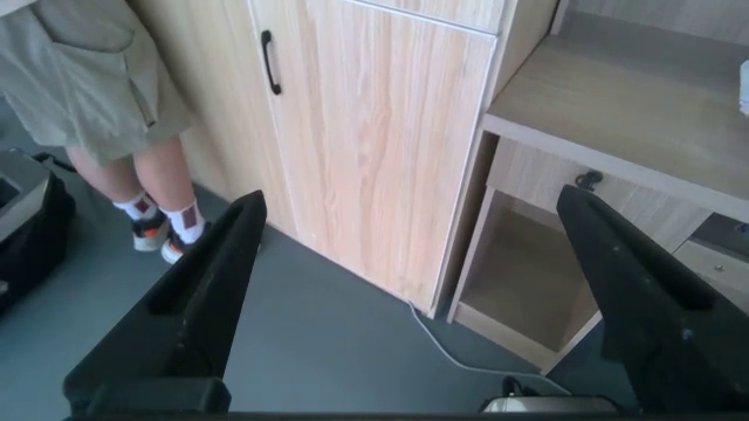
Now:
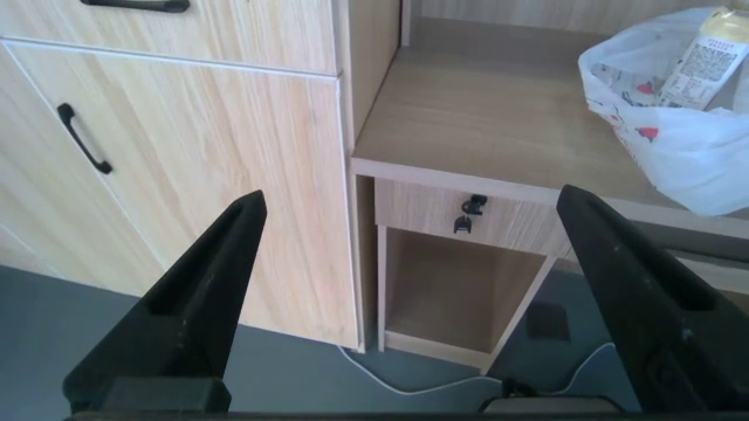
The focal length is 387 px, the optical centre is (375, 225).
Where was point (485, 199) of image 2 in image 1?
[601, 176]
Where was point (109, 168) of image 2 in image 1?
[279, 91]
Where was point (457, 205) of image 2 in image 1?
[571, 177]
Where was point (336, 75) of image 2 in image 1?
[496, 34]
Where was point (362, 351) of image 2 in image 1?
[431, 316]
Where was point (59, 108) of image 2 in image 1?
[262, 33]
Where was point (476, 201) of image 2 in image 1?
[591, 177]
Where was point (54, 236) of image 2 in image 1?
[214, 145]
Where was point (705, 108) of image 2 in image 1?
out of view
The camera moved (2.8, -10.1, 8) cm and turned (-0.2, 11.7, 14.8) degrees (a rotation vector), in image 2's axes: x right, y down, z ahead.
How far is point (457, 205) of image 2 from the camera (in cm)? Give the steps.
Match in image 1: (571, 177)
Lens distortion: small
Without the rotation = (571, 177) rotated by (0.2, -11.7, -14.8) degrees = (464, 144)
Disparity in y = 144 - 205 = -61 px
Pixels from centre = 144 - 225 = -81 px
Depth = (focal length × move down - pixels from centre × move ahead) / disparity = (387 × (-10.1) - (-81) × 8) / (-61) = (-3908.7 - (-648)) / (-61) = -3260.7 / (-61) = 53.5 cm
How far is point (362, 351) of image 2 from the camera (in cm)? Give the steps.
Match in image 1: (431, 316)
Lens distortion: small
Without the rotation = (431, 316) rotated by (0.2, -11.7, -14.8) degrees = (373, 306)
Disparity in y = 306 - 351 = -45 px
Pixels from centre = 306 - 225 = 81 px
Depth = (focal length × move down - pixels from centre × move ahead) / disparity = (387 × (-10.1) - 81 × 8) / (-45) = (-3908.7 - 648) / (-45) = -4556.7 / (-45) = 101.3 cm
